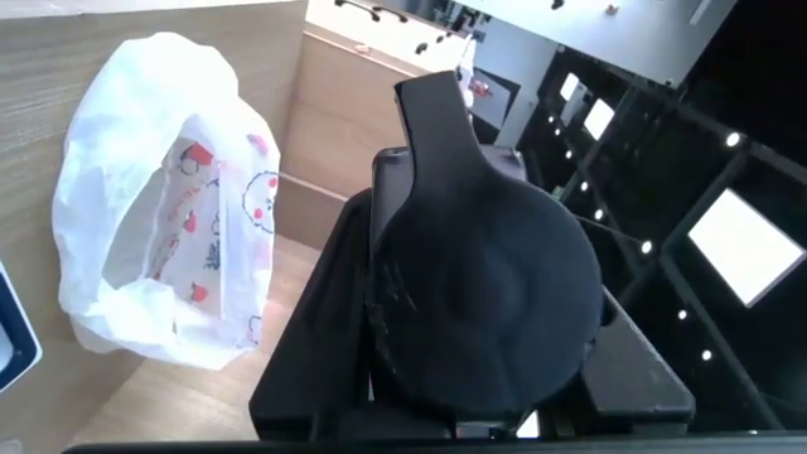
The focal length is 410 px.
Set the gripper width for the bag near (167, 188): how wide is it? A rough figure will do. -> 20 centimeters
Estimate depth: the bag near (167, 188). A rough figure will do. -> 48 centimeters
